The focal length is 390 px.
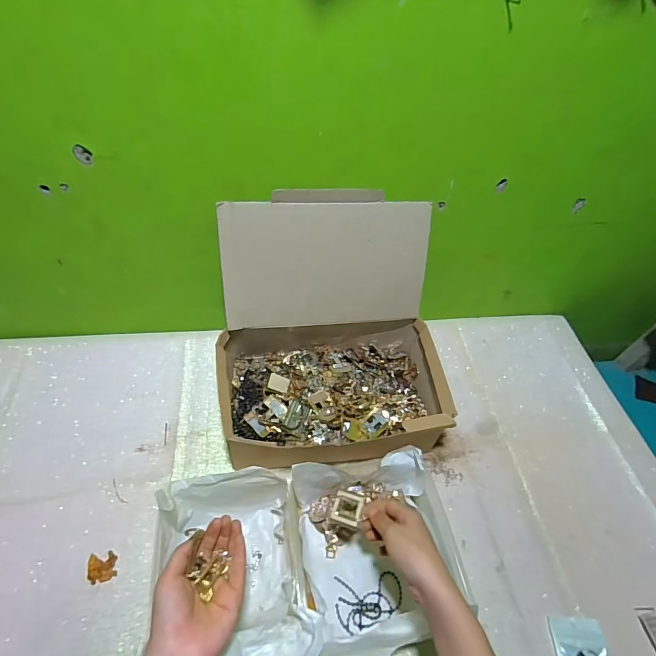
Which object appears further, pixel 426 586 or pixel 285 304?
pixel 285 304

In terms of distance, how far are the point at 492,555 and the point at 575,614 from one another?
11.4cm

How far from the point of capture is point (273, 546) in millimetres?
518

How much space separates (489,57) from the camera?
442 millimetres

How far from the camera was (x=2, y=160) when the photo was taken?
0.458 meters

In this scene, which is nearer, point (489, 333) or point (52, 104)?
point (52, 104)

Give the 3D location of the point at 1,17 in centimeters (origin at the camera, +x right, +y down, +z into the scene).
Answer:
(-29.7, -28.3, 35.4)

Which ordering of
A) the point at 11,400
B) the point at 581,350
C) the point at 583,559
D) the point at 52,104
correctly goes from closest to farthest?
1. the point at 52,104
2. the point at 583,559
3. the point at 11,400
4. the point at 581,350

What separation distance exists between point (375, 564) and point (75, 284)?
2.000 ft

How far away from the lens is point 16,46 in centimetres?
37.3

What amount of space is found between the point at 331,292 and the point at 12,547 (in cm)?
53.8

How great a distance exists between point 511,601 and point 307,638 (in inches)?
11.13

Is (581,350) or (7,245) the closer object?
(7,245)

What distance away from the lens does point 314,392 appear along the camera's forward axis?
61.0cm

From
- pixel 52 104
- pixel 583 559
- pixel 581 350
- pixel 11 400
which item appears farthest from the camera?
pixel 581 350

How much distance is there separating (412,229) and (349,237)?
0.096 meters

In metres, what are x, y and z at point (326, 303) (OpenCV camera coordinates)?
(-0.003, -0.039, 0.619)

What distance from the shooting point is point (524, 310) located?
798 mm

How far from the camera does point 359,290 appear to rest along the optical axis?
62.5 centimetres

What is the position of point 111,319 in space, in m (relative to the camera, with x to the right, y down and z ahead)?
(-0.389, -0.016, 0.700)

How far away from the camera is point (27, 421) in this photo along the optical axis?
59.7cm

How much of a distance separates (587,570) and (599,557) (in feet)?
0.097

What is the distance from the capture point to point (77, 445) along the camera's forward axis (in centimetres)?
58.1
